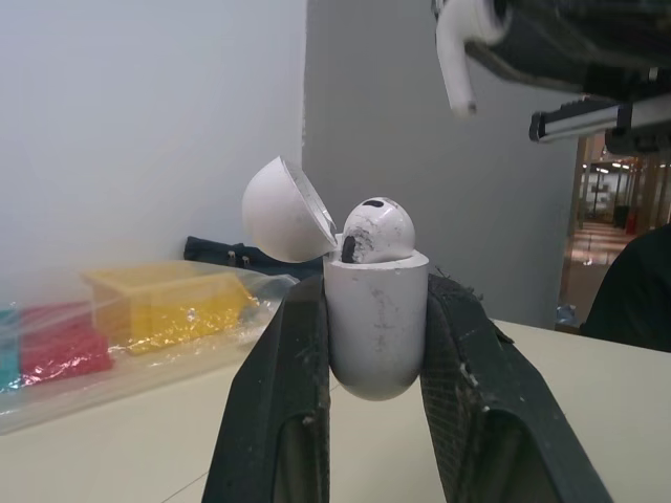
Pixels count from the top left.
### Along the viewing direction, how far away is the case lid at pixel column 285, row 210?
Roughly 8.0 cm.

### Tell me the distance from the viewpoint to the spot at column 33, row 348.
38.3 cm from the camera.

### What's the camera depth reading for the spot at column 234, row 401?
Depth: 6.2 cm.

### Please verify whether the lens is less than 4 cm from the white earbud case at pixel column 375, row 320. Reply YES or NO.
NO.

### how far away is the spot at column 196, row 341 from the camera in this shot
Its depth is about 46.7 cm.

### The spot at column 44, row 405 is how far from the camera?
Looks like 33.4 cm.

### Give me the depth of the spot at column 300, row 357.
Approximately 6.5 cm.

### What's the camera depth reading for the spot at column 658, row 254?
78.7 cm from the camera.

